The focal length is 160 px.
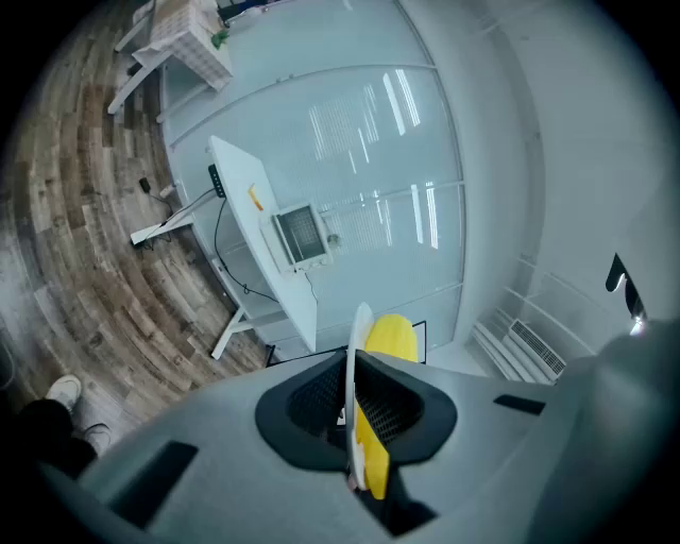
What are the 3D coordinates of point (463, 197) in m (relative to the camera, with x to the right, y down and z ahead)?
(1.137, -0.718, 1.243)

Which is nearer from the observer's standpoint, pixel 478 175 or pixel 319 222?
pixel 319 222

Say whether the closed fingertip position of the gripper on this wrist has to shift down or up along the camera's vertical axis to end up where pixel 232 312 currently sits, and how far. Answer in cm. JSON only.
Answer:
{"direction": "down", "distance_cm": 32.6}

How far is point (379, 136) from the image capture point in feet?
3.229

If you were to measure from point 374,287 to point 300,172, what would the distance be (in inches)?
46.19

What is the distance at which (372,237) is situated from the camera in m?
1.321

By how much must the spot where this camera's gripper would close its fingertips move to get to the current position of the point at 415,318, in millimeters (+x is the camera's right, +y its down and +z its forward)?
(842, 496, 1671)

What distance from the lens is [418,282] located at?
1566 millimetres

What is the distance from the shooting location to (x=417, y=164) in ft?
3.592

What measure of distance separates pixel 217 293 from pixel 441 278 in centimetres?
220.6

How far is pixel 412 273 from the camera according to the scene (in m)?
1.516

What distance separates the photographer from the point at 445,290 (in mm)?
1667

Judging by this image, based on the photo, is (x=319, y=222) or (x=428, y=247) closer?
(x=319, y=222)

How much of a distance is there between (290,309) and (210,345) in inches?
31.48

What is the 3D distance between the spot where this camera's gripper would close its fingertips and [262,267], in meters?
0.663

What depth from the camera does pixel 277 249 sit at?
2.952 feet

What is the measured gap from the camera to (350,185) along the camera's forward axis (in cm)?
112.2

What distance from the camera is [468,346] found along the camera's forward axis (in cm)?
215.0

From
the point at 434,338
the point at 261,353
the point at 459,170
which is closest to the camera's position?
the point at 459,170

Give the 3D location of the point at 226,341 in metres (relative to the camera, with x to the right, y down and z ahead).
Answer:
(-0.922, 0.545, 1.036)

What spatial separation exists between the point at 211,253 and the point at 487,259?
2899 mm

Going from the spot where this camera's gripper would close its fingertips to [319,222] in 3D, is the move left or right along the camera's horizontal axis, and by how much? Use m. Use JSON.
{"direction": "left", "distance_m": 0.163}

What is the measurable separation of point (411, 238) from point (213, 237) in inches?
68.39

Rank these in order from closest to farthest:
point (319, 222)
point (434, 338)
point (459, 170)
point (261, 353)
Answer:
1. point (319, 222)
2. point (459, 170)
3. point (261, 353)
4. point (434, 338)

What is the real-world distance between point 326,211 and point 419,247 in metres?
0.888

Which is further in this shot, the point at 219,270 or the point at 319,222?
the point at 219,270

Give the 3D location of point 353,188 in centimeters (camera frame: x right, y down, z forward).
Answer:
(6.6, -63.5, 113.5)
